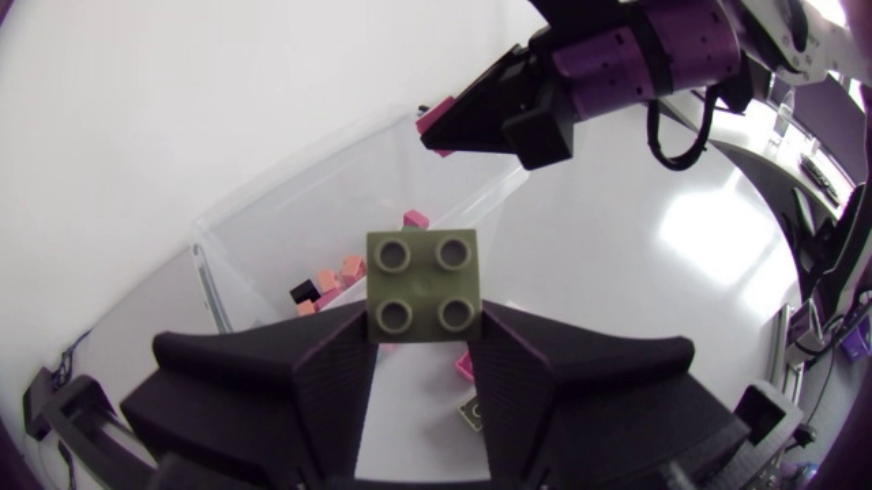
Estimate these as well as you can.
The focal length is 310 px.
> the green brick, width
2.9 centimetres
> How far from the camera would you say the green brick is?
7.8 centimetres
